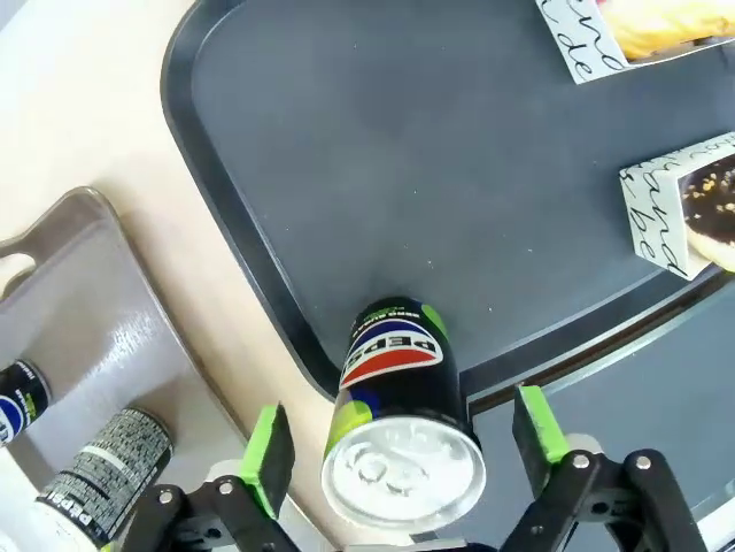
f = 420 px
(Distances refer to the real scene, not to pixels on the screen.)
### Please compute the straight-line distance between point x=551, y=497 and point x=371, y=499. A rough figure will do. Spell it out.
six centimetres

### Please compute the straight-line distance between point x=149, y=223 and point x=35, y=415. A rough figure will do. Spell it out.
nineteen centimetres

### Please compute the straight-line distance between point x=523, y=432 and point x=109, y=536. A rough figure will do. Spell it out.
twenty-one centimetres

